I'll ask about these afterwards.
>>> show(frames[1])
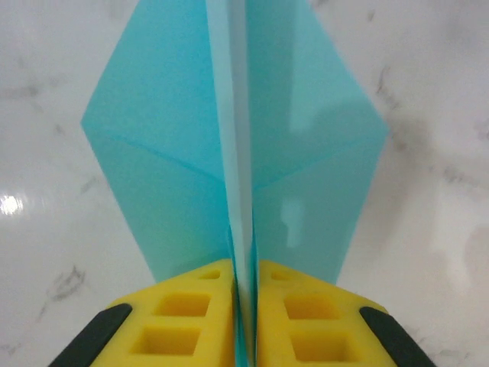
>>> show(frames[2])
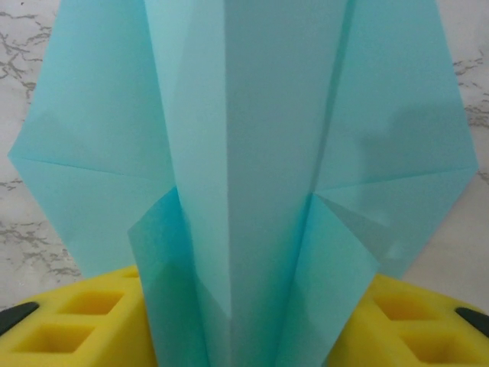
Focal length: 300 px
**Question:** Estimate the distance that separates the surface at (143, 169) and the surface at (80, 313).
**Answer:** 0.044 meters

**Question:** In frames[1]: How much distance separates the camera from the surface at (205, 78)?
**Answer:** 0.100 meters

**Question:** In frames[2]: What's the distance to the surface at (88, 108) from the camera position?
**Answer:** 0.093 meters

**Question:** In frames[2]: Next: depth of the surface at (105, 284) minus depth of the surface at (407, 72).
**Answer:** -0.024 meters

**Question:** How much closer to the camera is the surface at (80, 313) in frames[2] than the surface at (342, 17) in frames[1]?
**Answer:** 0.062 meters

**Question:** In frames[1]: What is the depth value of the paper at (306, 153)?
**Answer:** 0.119 meters

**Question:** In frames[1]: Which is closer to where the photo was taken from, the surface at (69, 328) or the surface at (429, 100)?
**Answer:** The surface at (69, 328)

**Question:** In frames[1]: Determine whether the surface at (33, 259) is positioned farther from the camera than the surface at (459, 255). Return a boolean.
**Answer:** False

